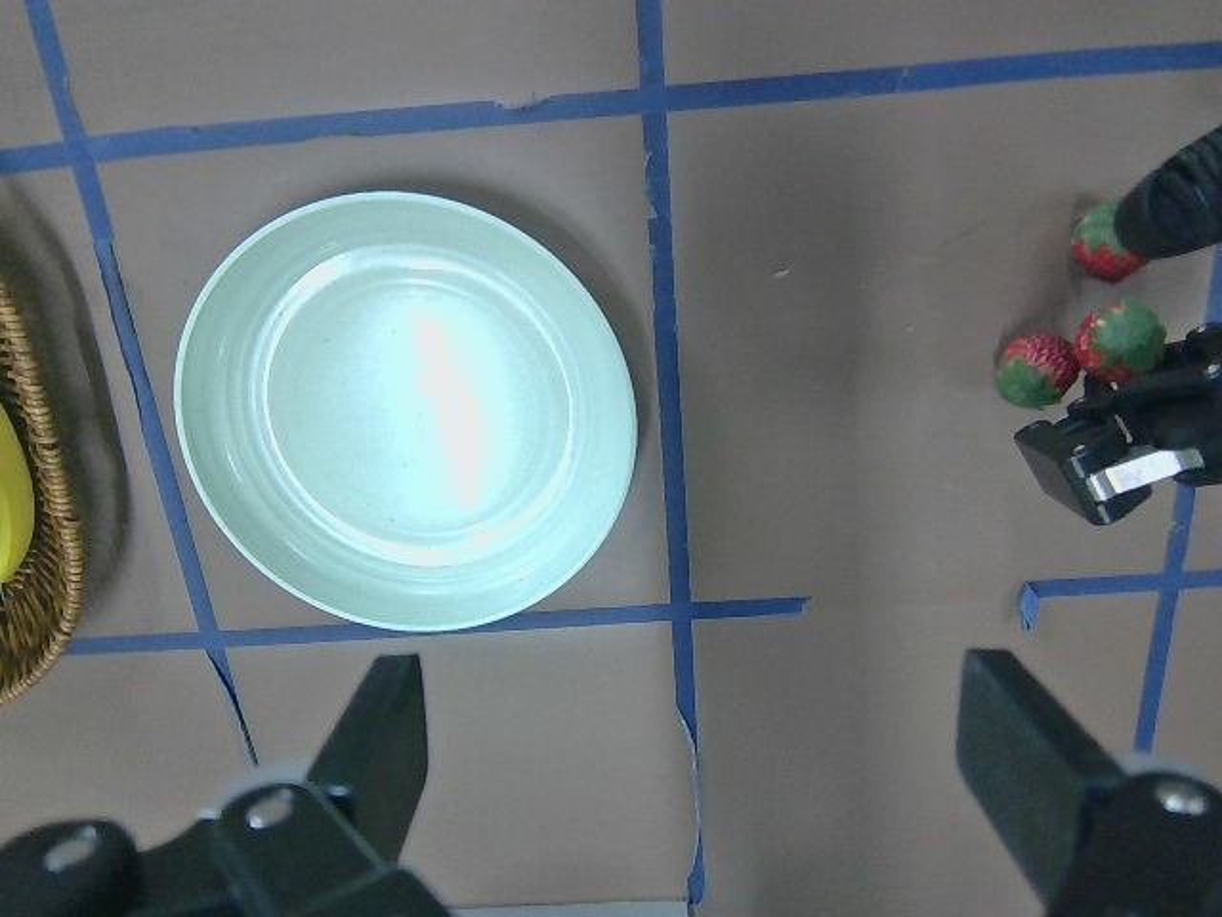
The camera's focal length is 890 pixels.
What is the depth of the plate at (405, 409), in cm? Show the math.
Physical span ≈ 19.6 cm
Edges: (240, 246), (570, 576)
Span in the image = √((570 - 240)² + (576 - 246)²) = 467 px
Distance from the camera = focal length × physical span / span in the image = 890 × 19.6 / 467 = 37.4 cm
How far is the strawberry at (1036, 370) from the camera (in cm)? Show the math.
Physical span ≈ 3.0 cm
Edges: (1036, 333), (1036, 405)
Span in the image = 405 - 333 = 72 px
Distance from the camera = focal length × physical span / span in the image = 890 × 3.0 / 72 = 37.1 cm
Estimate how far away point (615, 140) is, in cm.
36.2
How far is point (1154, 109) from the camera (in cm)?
35.6
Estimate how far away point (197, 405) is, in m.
0.384
